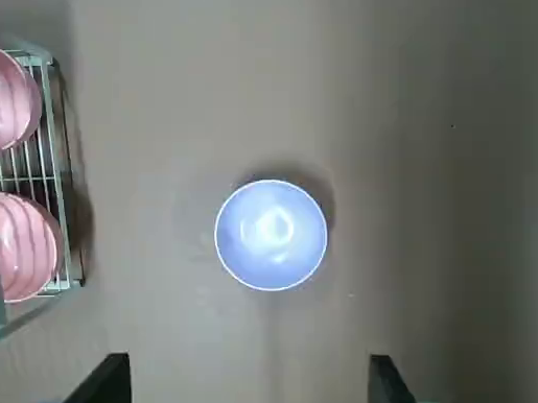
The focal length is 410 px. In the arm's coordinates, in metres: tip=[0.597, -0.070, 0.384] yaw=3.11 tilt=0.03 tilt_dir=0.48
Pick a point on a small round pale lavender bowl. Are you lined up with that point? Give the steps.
Small round pale lavender bowl: at (272, 235)
Going straight down, the gripper lands at: (278, 230)
Error right in the image ≈ -0.008 m
Error up in the image ≈ -0.006 m
Image right, in the arm's axes = (cos(yaw), sin(yaw)) = (cos(3.11), sin(3.11)) = (-1.000, 0.032)
Image up, in the arm's axes = (-sin(yaw), cos(yaw)) = (-0.032, -1.000)
Move = error right × image right + error up × image up = -0.008 × (-1.000, 0.032) + (-0.006) × (-0.032, -1.000) = (0.008, 0.006) m
Target = tip + move = (0.597, -0.070) + (0.008, 0.006) = (0.605, -0.064) m
Distance to move = √(0.008² + 0.006²) = 0.010 m
Lined up (within 0.02 m)? 0.010 < 0.02, so yes
